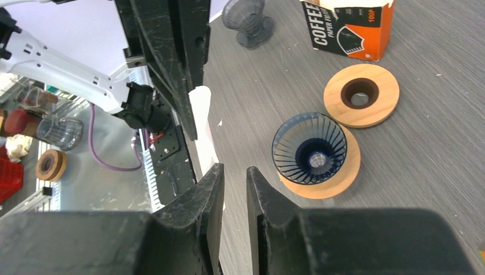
<question>Horizontal alignment with the orange filter box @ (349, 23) requires moving which way, left or right?</question>
<answer>right</answer>
<question>Depth to the orange filter box, please. (in cm) A rough figure will do. Leave out the unit.</question>
<answer>40</answer>
